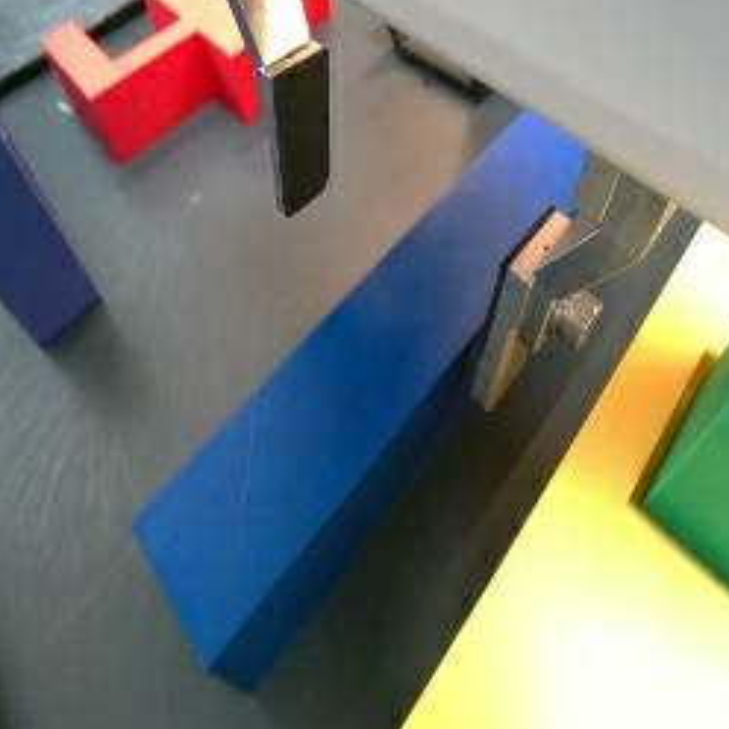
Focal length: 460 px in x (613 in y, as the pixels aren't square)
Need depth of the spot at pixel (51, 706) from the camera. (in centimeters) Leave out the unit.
13.3
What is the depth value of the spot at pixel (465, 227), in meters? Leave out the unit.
0.157
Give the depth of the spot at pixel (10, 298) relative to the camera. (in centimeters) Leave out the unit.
17.7
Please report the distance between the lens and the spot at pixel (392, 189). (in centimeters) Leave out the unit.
22.3
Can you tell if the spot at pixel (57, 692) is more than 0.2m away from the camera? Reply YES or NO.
NO
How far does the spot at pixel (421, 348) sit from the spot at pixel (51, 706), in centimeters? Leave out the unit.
13.5
